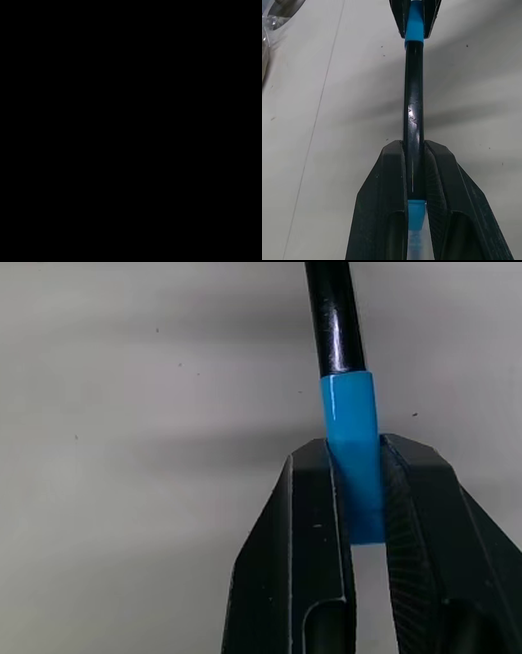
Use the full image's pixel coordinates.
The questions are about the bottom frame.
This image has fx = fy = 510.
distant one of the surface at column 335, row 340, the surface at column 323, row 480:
the surface at column 335, row 340
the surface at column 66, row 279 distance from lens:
17 centimeters
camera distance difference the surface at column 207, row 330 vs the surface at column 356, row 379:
8 centimeters
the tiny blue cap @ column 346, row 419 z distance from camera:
9 centimeters
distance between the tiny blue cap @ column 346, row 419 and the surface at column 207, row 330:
10 centimeters
